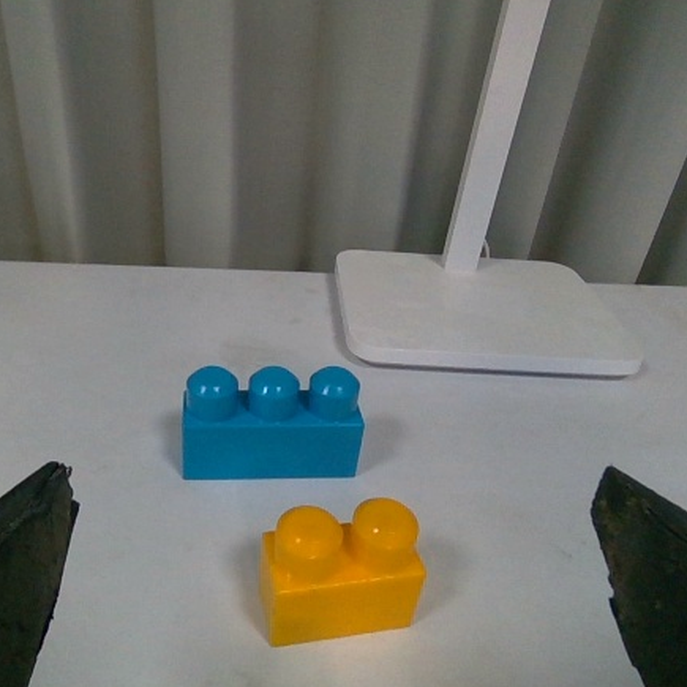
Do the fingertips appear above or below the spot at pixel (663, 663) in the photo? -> above
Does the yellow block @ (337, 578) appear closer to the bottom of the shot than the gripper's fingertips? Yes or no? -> yes
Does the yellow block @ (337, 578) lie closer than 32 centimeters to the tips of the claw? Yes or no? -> yes
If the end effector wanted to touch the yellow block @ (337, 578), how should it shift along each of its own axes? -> right 1.7 centimeters, down 12.9 centimeters, forward 9.5 centimeters
